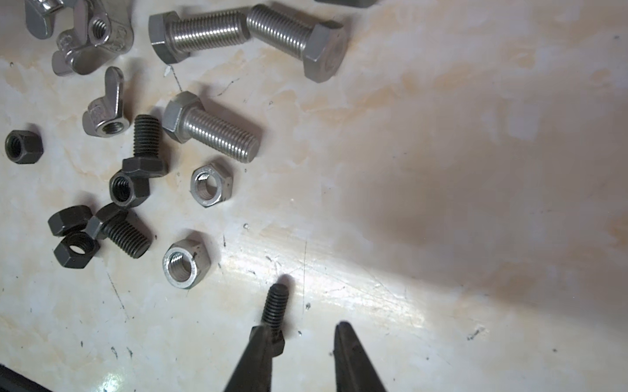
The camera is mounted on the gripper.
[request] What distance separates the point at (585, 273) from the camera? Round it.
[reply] 5 inches.
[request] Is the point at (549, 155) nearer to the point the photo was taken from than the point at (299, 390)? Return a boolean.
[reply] True
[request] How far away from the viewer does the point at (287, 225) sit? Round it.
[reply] 7 inches.
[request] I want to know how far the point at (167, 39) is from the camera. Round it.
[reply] 6 inches.
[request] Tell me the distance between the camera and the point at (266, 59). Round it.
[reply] 6 inches.
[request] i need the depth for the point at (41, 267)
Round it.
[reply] 9 inches.
